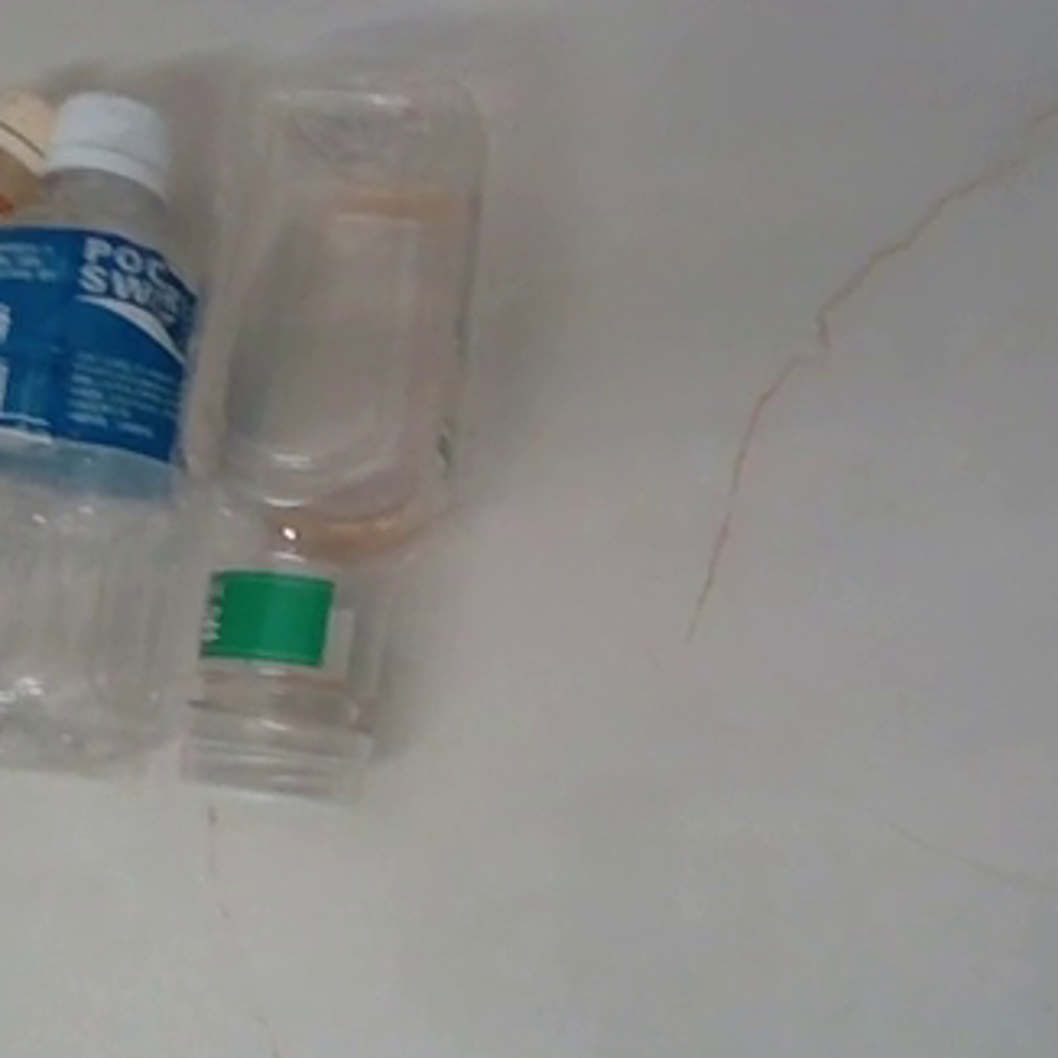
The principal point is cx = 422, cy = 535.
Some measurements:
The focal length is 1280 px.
Query: Find the green-white label in the camera frame (x right, y down, z forward) and report its coordinates in centimeters.
Result: (-3.1, 1.7, 26.7)
